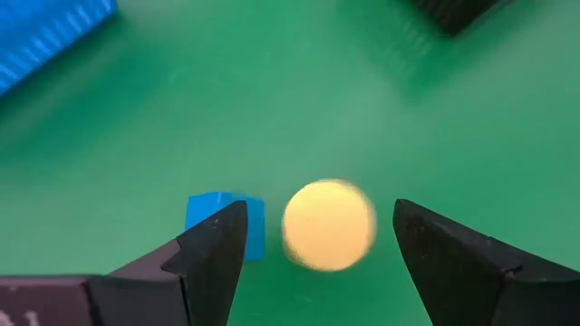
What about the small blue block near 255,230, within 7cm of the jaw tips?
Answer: yep
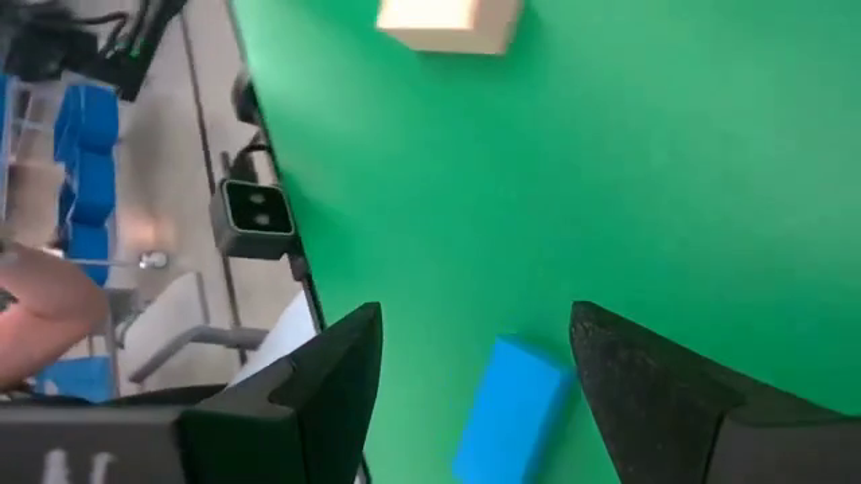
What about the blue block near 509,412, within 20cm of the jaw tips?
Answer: yep
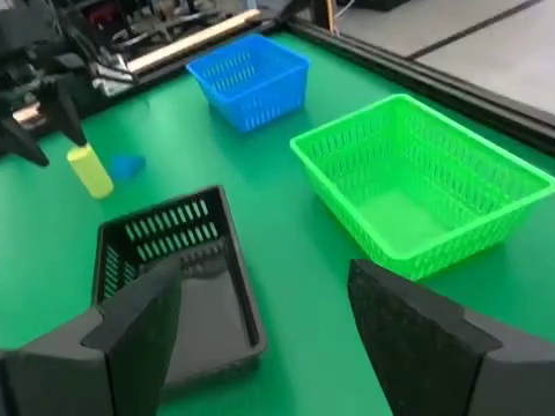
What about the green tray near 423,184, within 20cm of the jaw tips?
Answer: nope
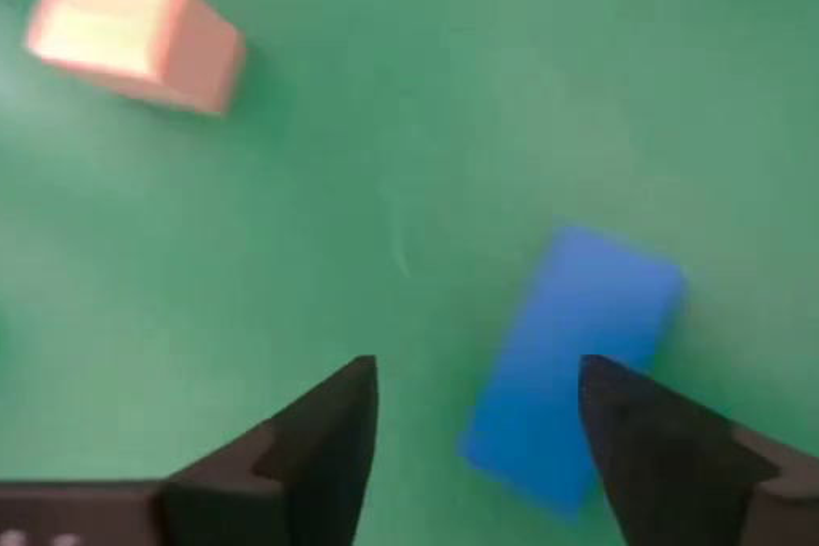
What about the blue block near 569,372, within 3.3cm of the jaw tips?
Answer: yep
